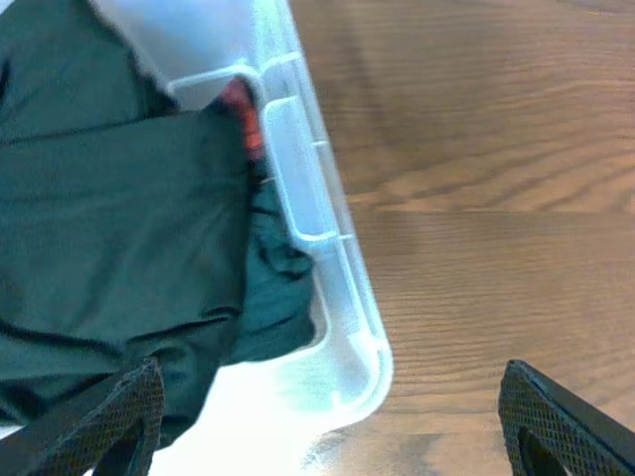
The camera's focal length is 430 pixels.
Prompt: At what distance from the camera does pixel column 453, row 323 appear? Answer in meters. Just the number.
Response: 0.353

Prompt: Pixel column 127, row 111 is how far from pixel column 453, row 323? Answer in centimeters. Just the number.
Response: 28.4

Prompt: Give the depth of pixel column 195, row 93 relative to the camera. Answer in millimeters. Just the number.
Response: 353

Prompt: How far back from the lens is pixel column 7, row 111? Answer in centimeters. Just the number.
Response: 24.7

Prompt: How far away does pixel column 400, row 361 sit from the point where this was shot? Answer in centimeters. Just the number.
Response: 34.8

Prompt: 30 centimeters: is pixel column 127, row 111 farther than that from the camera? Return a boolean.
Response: false

